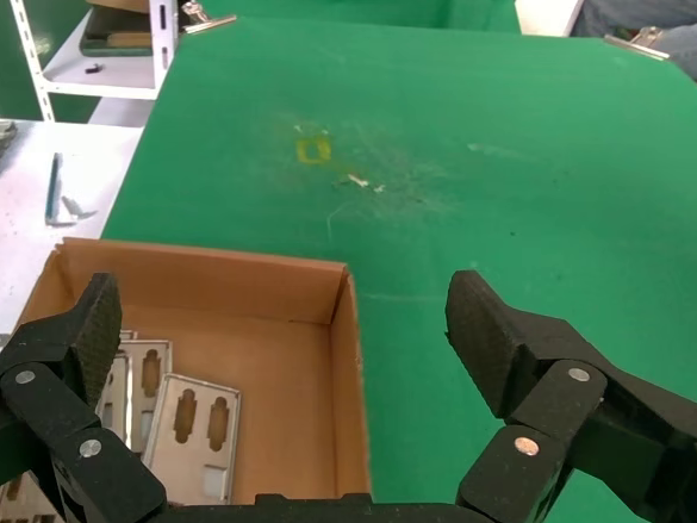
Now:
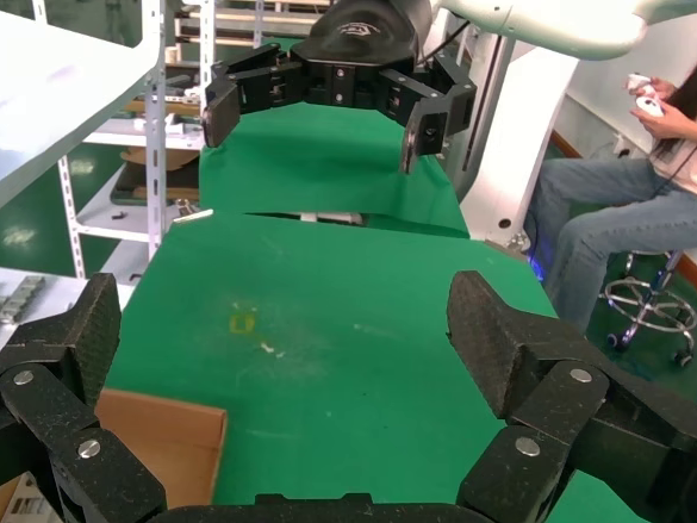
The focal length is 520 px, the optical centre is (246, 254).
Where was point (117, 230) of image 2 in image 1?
[95, 85]
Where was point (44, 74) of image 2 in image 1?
out of view
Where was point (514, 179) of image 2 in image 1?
[558, 1]
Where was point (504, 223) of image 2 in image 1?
hidden
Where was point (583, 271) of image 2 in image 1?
hidden
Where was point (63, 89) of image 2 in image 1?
out of view
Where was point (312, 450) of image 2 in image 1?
hidden
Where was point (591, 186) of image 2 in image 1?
[646, 6]
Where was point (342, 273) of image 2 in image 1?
[431, 83]
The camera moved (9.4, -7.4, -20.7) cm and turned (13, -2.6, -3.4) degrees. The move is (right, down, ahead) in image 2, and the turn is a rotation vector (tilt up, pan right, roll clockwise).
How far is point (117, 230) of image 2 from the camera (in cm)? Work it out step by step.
In image 1: (95, 85)
Lens distortion: small
Corrected for the turn = (95, 85) rotated by (-13, 2.6, 3.4) degrees = (133, 202)
Parallax in y = 202 - 230 = -28 px
Pixels from centre = 202 - 254 = -52 px
Depth = (focal length * move down - pixels from centre * move ahead) / parallax = (520 * (-7.4) - (-52) * (-20.7)) / (-28) = (-3848 - 1076.4) / (-28) = -4924.4 / (-28) = 175.9 cm
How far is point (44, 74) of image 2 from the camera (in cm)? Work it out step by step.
In image 1: out of view, so can't triangulate
Depth by eye ≈ 59.3 cm
